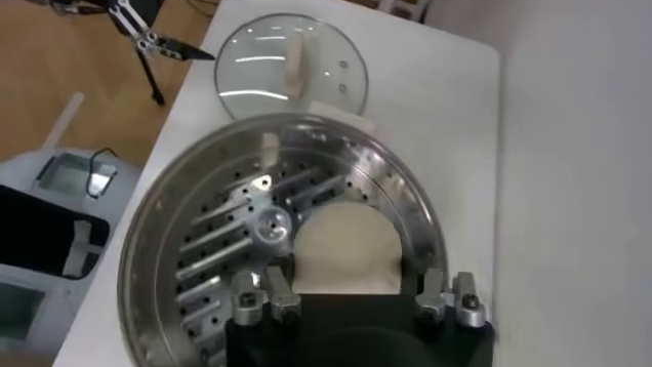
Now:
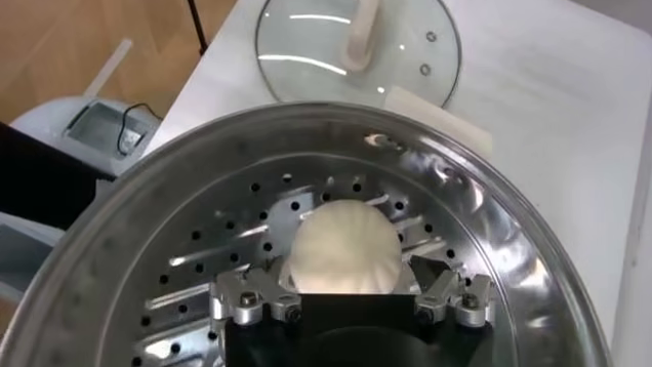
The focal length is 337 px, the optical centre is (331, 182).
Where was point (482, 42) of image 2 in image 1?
[381, 64]
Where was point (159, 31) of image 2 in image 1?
[110, 81]
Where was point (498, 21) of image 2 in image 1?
[391, 47]
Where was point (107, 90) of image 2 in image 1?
[65, 141]
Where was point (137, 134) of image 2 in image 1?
[105, 177]
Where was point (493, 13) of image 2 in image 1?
[386, 43]
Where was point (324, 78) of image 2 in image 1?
[271, 103]
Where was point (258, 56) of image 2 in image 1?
[219, 94]
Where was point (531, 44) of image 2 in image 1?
[416, 61]
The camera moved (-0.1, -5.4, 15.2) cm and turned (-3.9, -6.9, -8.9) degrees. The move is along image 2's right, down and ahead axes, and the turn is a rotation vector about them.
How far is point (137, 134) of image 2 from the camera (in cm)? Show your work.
Same point in image 1: (105, 177)
Lens distortion: small
Corrected for the turn = (105, 177) rotated by (3.9, 6.9, 8.9) degrees = (163, 125)
Parallax in x = 163 - 137 = 26 px
Pixels from centre = 163 - 331 = -168 px
Depth = (focal length × move right - pixels from centre × move ahead) / parallax = (337 × (-0.1) - (-168) × 15.2) / 26 = (-33.7 - (-2553.6)) / 26 = 2519.9 / 26 = 96.9 cm
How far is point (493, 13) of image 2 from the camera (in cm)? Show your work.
Same point in image 1: (386, 43)
Lens distortion: small
Corrected for the turn = (386, 43) rotated by (3.9, 6.9, 8.9) degrees = (455, 25)
Parallax in x = 455 - 493 = -38 px
Pixels from centre = 455 - 331 = 124 px
Depth = (focal length × move right - pixels from centre × move ahead) / parallax = (337 × (-0.1) - 124 × 15.2) / (-38) = (-33.7 - 1884.8) / (-38) = -1918.5 / (-38) = 50.5 cm
